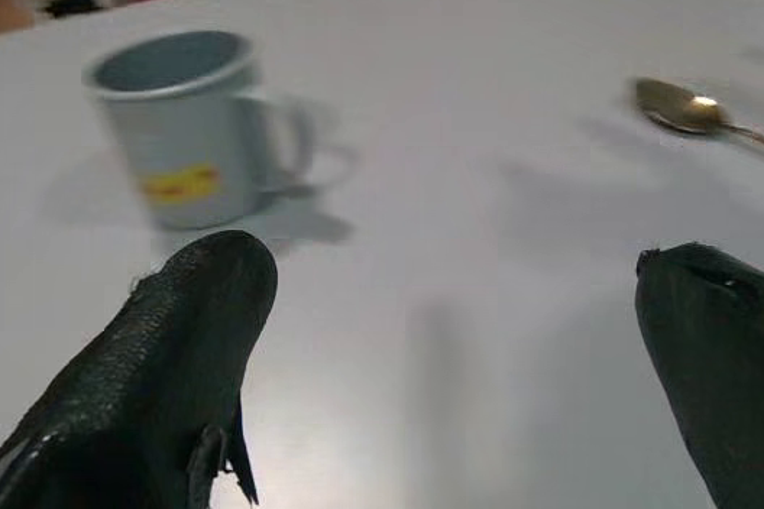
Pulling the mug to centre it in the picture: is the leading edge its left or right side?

right

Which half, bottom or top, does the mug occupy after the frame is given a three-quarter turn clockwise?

bottom

